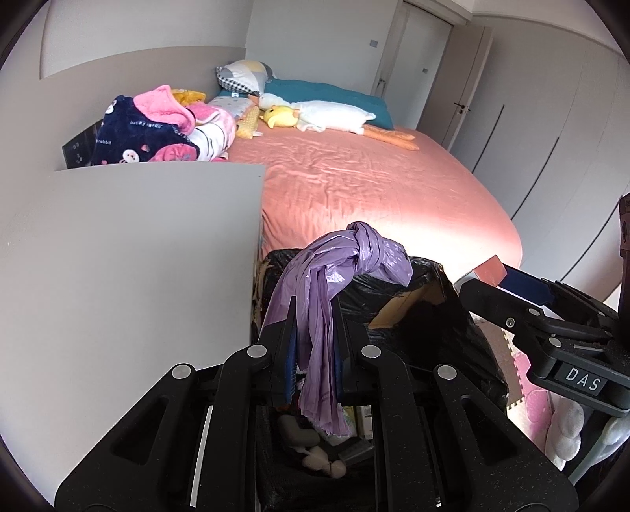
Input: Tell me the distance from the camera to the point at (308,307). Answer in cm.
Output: 10 centimetres.
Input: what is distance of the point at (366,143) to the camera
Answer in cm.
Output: 134 centimetres.
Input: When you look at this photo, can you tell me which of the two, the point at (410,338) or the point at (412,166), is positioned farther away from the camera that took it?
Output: The point at (412,166).
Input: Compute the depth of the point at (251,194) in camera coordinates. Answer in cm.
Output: 30 centimetres.
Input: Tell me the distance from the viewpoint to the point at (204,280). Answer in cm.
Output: 20 centimetres.
